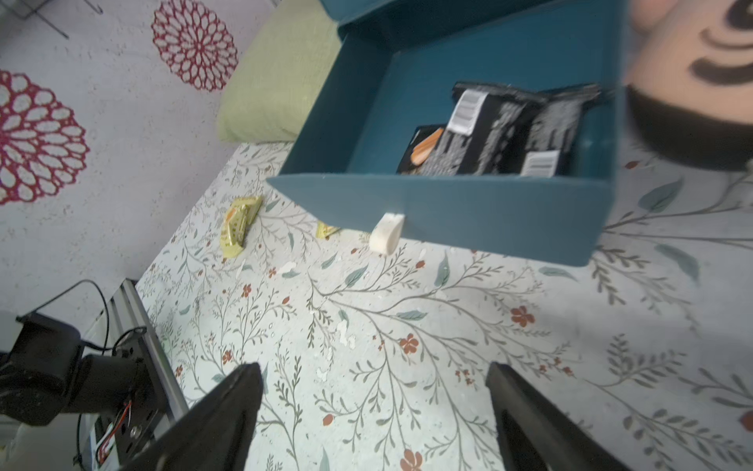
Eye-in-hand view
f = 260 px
From the current fingertip position, the green cushion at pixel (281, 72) is reached by moving 125 mm to the left, 107 mm up and 334 mm forward.
From the current fingertip position, the plush toy at pixel (675, 57) is reached by moving 169 mm to the right, 103 mm up and 111 mm forward.
